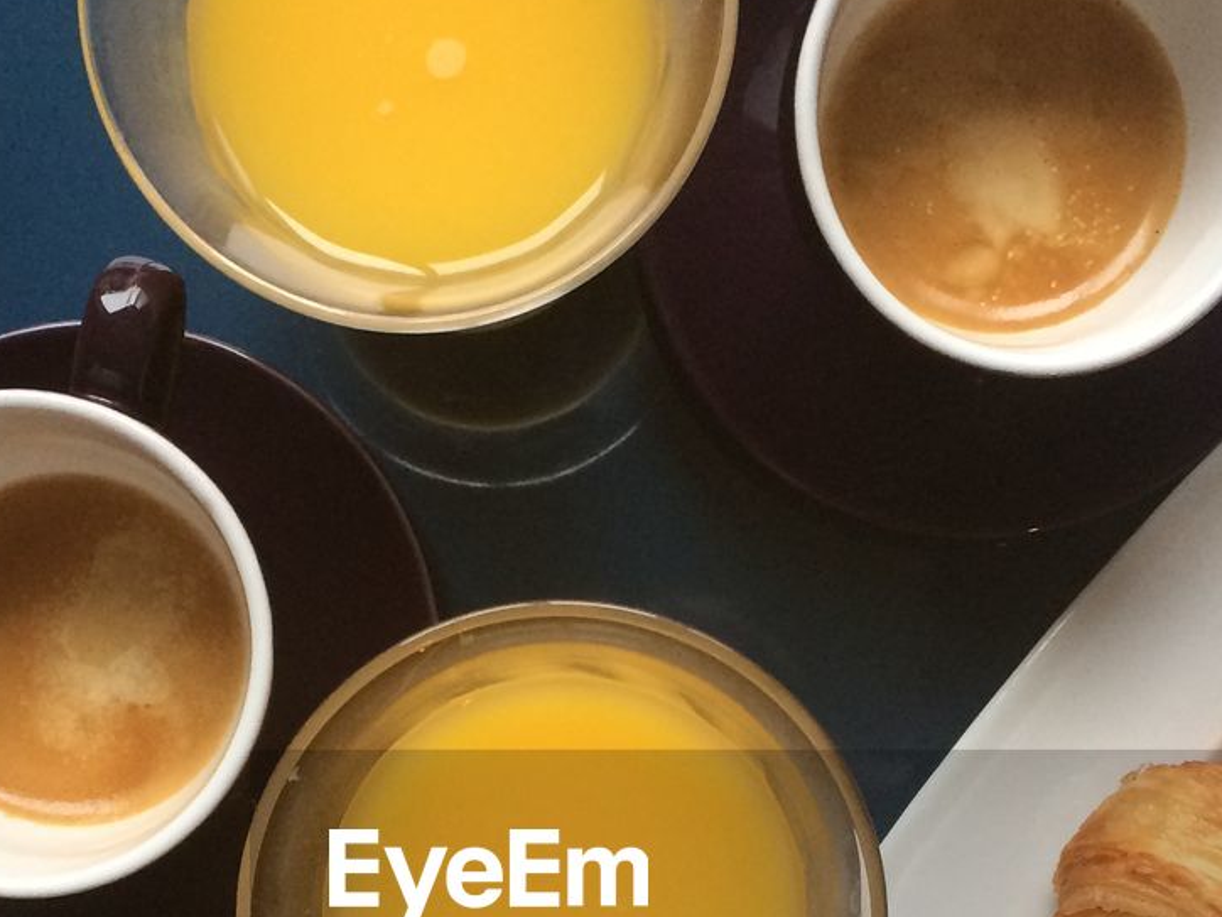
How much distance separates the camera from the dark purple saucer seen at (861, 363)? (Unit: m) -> 0.431 metres or so.
